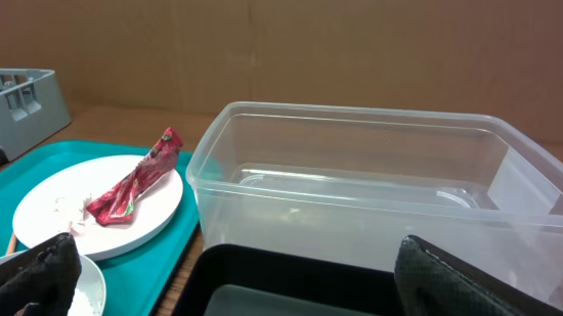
- how far should the hand go to the side and up or down to be in front of the teal tray located at (137, 271)
Answer in cm.
= left by 9.5, down by 18.4
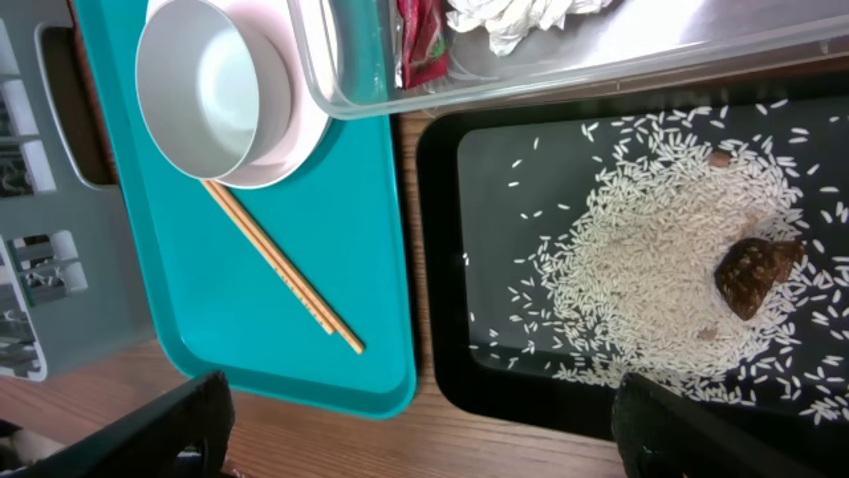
- how far should the hand go to the side and up or down to be in front of the bowl located at (214, 92)
Answer in cm.
= left by 17.0, up by 3.4
